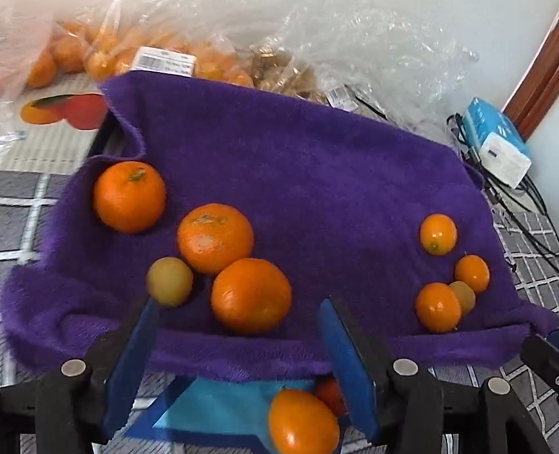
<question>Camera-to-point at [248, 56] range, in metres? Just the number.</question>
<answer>0.310</answer>
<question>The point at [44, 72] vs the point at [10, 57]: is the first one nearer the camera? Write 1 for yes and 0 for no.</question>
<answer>0</answer>
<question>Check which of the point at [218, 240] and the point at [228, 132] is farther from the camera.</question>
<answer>point at [228, 132]</answer>
